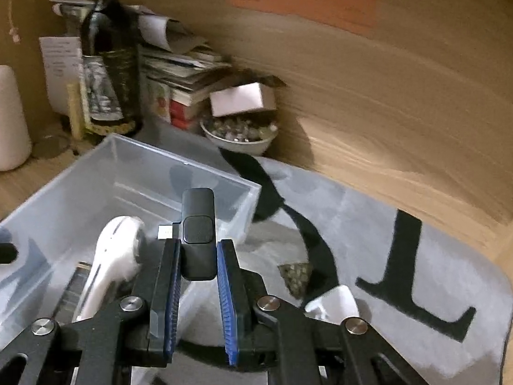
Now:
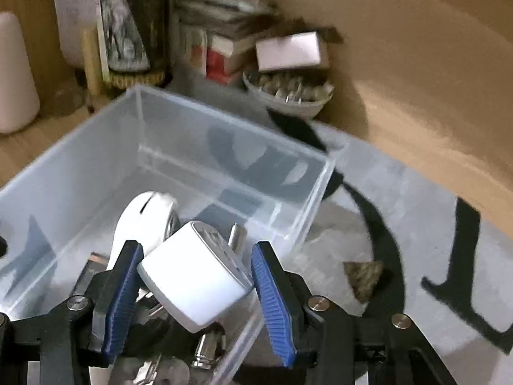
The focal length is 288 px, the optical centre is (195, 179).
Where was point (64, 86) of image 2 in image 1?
[50, 130]
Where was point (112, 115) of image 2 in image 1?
[93, 157]
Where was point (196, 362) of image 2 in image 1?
hidden
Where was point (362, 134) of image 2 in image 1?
[305, 164]
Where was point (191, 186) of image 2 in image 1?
[155, 213]
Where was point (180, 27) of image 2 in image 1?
[148, 82]
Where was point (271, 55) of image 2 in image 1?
[223, 104]
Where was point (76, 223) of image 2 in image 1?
[67, 242]
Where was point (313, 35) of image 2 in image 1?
[257, 85]
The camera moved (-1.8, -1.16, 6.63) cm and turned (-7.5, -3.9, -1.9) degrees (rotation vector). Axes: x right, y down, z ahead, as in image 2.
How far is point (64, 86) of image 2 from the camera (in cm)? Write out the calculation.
In image 1: (50, 130)
Lens distortion: too large to triangulate
Depth ≈ 40.8 cm
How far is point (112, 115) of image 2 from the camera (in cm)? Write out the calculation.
In image 1: (93, 157)
Lens distortion: small
Without the rotation = (93, 157) rotated by (7.5, 3.9, 1.9) degrees = (114, 116)
Parallax in x = 114 − 112 = 2 px, too small to triangulate
Depth ≈ 20.9 cm
